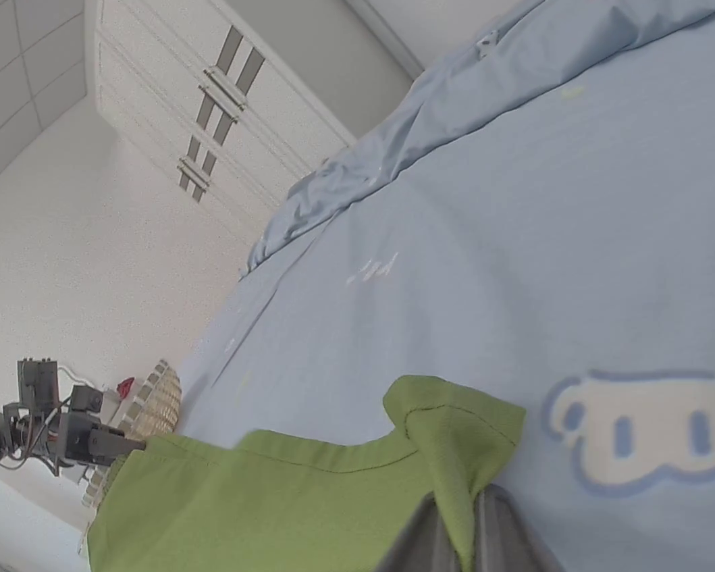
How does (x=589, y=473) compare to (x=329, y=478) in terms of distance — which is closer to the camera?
(x=589, y=473)

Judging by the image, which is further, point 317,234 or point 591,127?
point 317,234

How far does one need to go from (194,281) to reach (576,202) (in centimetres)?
284.6

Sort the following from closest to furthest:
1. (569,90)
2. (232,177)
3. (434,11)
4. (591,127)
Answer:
(591,127) → (569,90) → (434,11) → (232,177)

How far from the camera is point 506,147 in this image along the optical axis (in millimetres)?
257

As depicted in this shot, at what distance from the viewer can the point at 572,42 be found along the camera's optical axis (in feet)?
0.840

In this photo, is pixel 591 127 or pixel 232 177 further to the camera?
pixel 232 177

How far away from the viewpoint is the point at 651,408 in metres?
0.063

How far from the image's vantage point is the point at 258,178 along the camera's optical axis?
69.38 inches

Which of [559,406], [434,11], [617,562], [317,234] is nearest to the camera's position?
[617,562]

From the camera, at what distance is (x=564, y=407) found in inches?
3.30

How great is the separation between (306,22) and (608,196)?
1476 mm

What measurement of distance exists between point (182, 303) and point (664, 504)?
303.7cm

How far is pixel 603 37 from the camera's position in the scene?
9.04 inches

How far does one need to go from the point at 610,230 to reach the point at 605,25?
0.271m

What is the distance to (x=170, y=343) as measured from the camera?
283.6 cm

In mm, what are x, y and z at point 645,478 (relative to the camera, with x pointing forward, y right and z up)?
(54, 63, -44)

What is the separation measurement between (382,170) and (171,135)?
1878 mm

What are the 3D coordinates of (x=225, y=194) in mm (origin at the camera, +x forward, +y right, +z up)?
(2065, -790, 534)

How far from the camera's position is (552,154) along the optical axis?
190 millimetres

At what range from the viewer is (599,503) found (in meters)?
0.059

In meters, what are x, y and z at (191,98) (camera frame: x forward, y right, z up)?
(1.531, -0.808, 0.856)

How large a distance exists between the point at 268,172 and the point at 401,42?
83.6 cm
